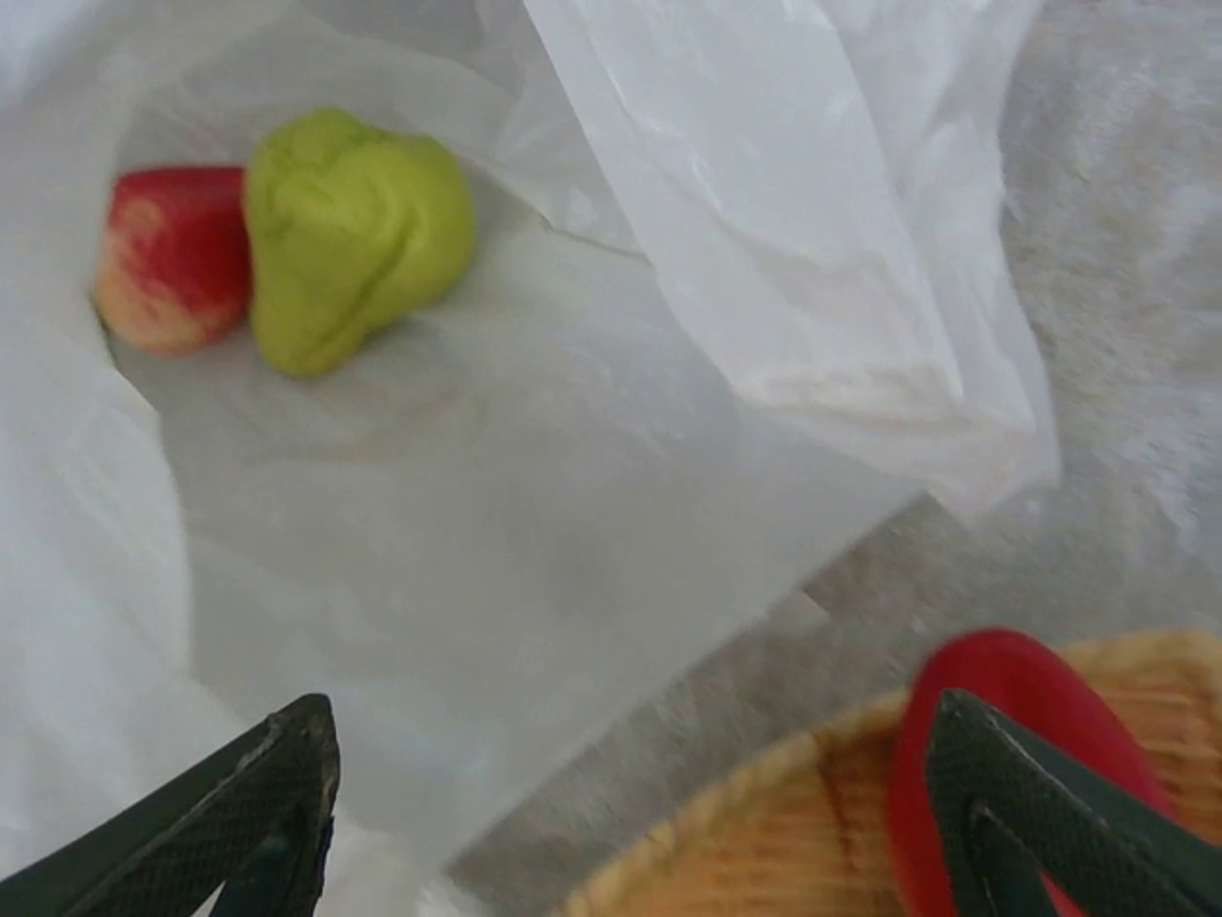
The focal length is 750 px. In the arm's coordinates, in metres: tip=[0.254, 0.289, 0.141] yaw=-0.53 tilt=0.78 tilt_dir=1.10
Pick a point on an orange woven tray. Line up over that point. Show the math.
Orange woven tray: pixel (764, 851)
Going straight down, the gripper lands at: (659, 720)
Error right in the image ≈ 0.026 m
Error up in the image ≈ -0.031 m
Image right, in the arm's axes = (cos(yaw), sin(yaw)) = (cos(-0.53), sin(-0.53)) = (0.863, -0.506)
Image up, in the arm's axes = (-sin(yaw), cos(yaw)) = (0.506, 0.863)
Move = error right × image right + error up × image up = 0.026 × (0.863, -0.506) + (-0.031) × (0.506, 0.863) = (0.007, -0.040) m
Goal = tip + move = (0.254, 0.289) + (0.007, -0.040) = (0.261, 0.249) m
Distance to move = √(0.007² + (-0.040)²) = 0.041 m
Lined up before the move (within 0.02 m)? 0.041 ≥ 0.02, so no
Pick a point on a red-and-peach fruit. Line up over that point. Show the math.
Red-and-peach fruit: pixel (172, 255)
Going straight down, the gripper lands at: (659, 720)
Error right in the image ≈ -0.150 m
Error up in the image ≈ 0.140 m
Image right, in the arm's axes = (cos(yaw), sin(yaw)) = (cos(-0.53), sin(-0.53)) = (0.863, -0.506)
Image up, in the arm's axes = (-sin(yaw), cos(yaw)) = (0.506, 0.863)
Move = error right × image right + error up × image up = -0.150 × (0.863, -0.506) + 0.140 × (0.506, 0.863) = (-0.059, 0.197) m
Goal = tip + move = (0.254, 0.289) + (-0.059, 0.197) = (0.195, 0.486) m
Distance to move = √((-0.059)² + 0.197²) = 0.206 m
Lined up before the move (within 0.02 m)? 0.206 ≥ 0.02, so no
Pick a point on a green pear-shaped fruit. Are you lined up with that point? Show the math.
Green pear-shaped fruit: pixel (354, 230)
Going straight down, the gripper lands at: (659, 720)
Error right in the image ≈ -0.085 m
Error up in the image ≈ 0.136 m
Image right, in the arm's axes = (cos(yaw), sin(yaw)) = (cos(-0.53), sin(-0.53)) = (0.863, -0.506)
Image up, in the arm's axes = (-sin(yaw), cos(yaw)) = (0.506, 0.863)
Move = error right × image right + error up × image up = -0.085 × (0.863, -0.506) + 0.136 × (0.506, 0.863) = (-0.005, 0.160) m
Goal = tip + move = (0.254, 0.289) + (-0.005, 0.160) = (0.249, 0.449) m
Distance to move = √((-0.005)² + 0.160²) = 0.160 m
Lined up (within 0.02 m)? 0.160 ≥ 0.02, so no
